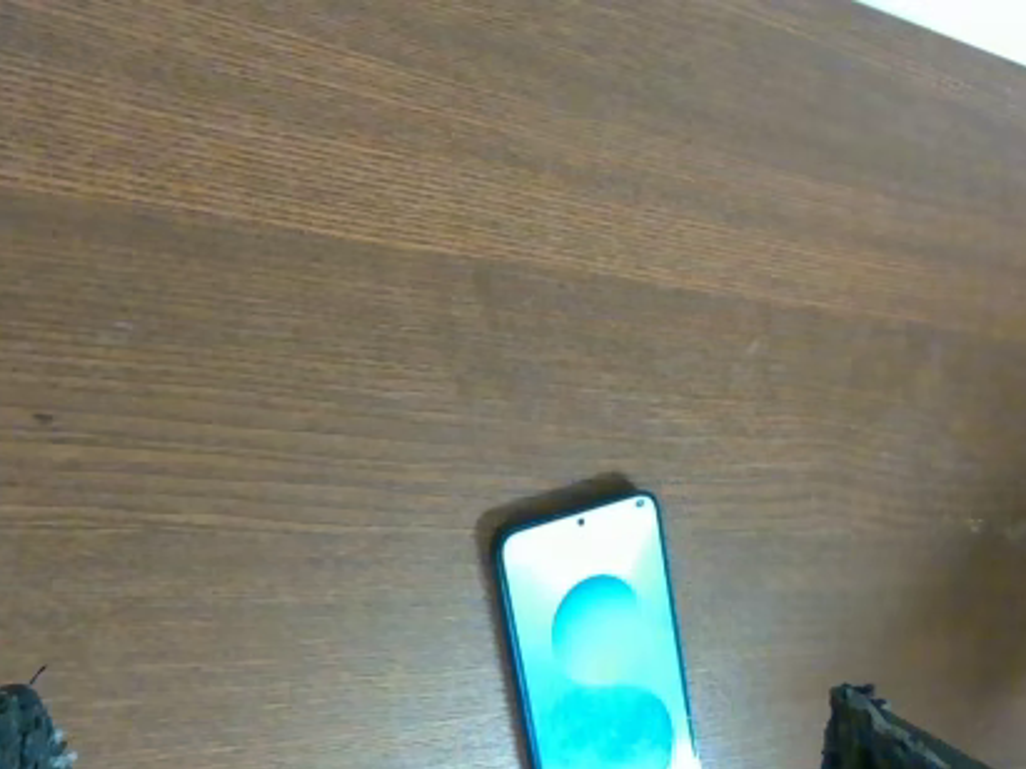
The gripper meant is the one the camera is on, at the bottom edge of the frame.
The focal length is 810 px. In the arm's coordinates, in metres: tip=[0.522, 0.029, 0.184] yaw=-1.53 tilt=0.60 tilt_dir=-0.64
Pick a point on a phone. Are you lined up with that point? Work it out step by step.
Phone: pixel (582, 560)
Going straight down, the gripper lands at: (220, 550)
Offset right in the picture ≈ 0.137 m
Offset up in the picture ≈ -0.009 m
Picture right, in the arm's axes = (cos(yaw), sin(yaw)) = (cos(-1.53), sin(-1.53)) = (0.041, -0.999)
Picture up, in the arm's axes = (-sin(yaw), cos(yaw)) = (0.999, 0.041)
Move = offset right × picture right + offset up × picture up = 0.137 × (0.041, -0.999) + (-0.009) × (0.999, 0.041) = (-0.003, -0.137) m
Target = tip + move = (0.522, 0.029) + (-0.003, -0.137) = (0.519, -0.108) m
Length of the move = √((-0.003)² + (-0.137)²) = 0.137 m
Lined up (within 0.02 m)? 0.137 ≥ 0.02, so no
